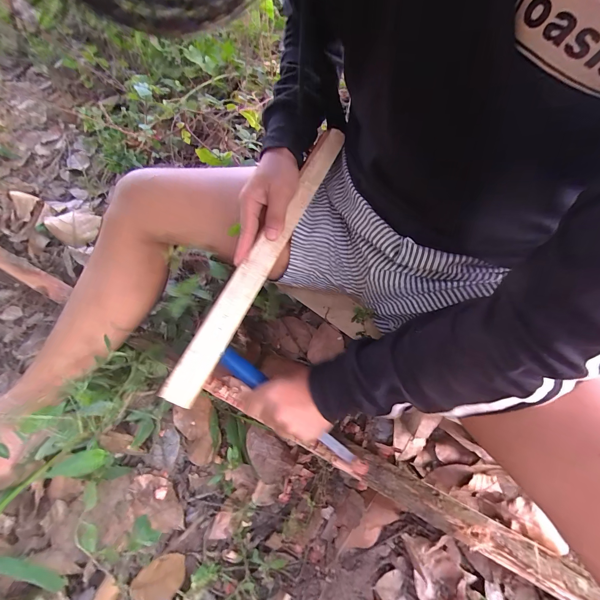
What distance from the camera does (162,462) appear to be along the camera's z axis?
0.403m

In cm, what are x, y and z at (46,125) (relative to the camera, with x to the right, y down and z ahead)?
(-81.0, -55.8, 93.3)

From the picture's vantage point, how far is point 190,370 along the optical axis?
14.02 inches

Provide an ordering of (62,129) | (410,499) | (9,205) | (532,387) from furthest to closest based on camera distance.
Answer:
(62,129) → (9,205) → (410,499) → (532,387)

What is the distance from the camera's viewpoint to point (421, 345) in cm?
27.9

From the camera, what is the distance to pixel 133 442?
0.393 meters

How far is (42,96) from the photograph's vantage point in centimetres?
102.6

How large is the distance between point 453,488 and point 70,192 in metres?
0.994

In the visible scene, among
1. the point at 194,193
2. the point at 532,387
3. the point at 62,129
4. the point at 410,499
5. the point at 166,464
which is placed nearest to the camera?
the point at 532,387

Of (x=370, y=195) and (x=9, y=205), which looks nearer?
(x=370, y=195)

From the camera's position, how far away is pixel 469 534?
32.0 centimetres

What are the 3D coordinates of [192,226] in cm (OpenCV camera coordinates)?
(-16.1, -11.1, 44.0)

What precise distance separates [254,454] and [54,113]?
122.1 cm

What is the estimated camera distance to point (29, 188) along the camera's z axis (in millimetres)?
726

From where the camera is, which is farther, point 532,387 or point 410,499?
point 410,499

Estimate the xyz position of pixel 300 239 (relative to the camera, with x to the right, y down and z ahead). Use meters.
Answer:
(0.000, -0.081, 0.394)

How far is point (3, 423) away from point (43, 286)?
0.267 metres

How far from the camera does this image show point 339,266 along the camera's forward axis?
0.403 m

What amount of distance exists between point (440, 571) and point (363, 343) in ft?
0.900

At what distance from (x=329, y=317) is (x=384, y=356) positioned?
177 millimetres

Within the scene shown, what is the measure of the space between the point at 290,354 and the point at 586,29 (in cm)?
43.2

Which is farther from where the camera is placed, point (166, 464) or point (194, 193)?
point (194, 193)

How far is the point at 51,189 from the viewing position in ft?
2.479
